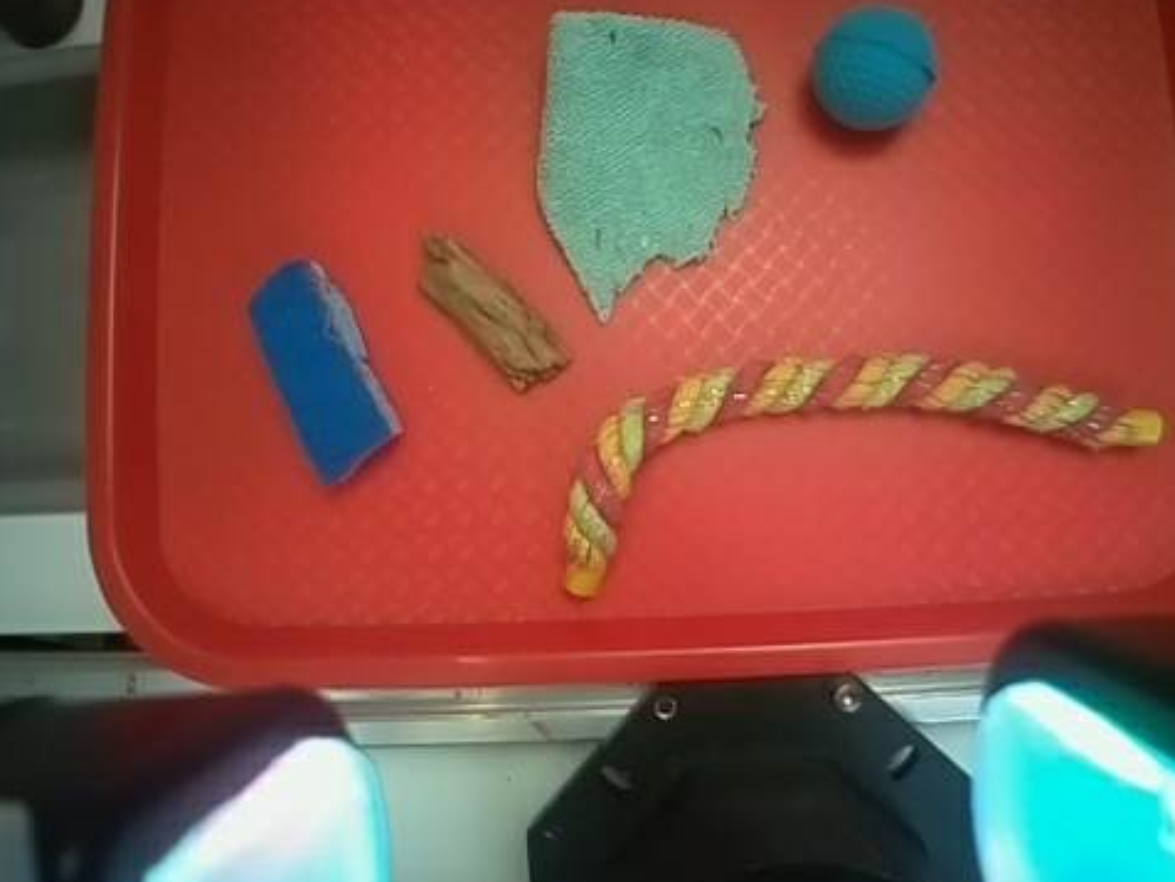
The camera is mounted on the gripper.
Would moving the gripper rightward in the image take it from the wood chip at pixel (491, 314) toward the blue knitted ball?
Yes.
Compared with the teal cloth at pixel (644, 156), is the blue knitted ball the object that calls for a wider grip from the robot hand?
No.
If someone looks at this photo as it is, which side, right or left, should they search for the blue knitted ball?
Right.
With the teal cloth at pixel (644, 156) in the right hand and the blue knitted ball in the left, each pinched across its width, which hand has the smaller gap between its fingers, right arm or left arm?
Left arm.
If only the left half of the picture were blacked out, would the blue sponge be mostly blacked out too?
Yes.
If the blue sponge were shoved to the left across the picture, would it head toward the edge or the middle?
The edge.
